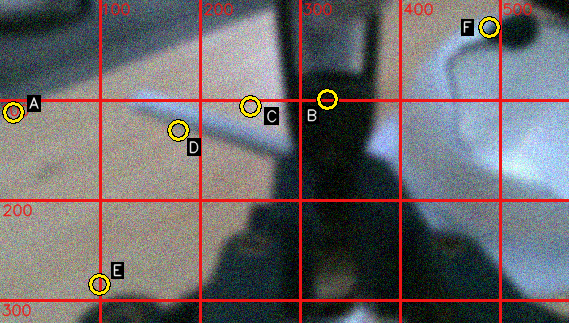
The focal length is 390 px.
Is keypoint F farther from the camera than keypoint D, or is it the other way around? keypoint D
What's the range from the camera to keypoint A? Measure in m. 0.361 metres
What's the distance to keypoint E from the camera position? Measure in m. 0.249 metres
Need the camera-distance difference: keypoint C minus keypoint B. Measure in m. 0.259 metres
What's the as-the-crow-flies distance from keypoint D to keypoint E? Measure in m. 0.140 metres
